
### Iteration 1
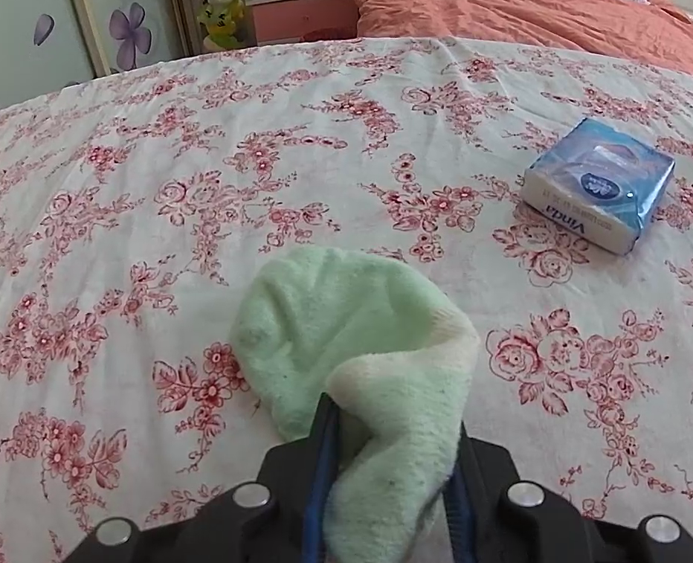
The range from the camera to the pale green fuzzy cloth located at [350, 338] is 12.8 cm.

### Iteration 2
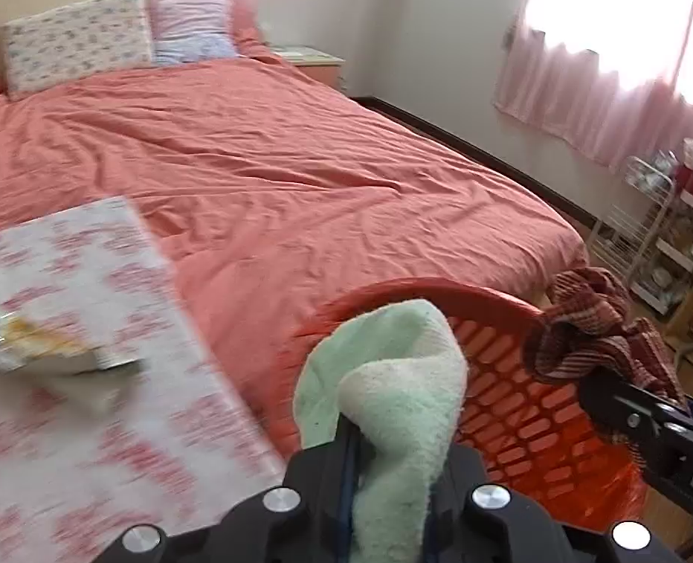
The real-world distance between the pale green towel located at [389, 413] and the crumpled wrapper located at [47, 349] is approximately 24.7 cm.
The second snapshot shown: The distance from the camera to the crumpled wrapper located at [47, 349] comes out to 24.2 cm.
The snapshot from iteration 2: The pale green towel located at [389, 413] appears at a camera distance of 9.6 cm.
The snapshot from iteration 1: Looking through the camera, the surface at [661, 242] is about 16.6 cm away.
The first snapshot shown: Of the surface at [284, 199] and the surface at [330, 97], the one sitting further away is the surface at [330, 97].
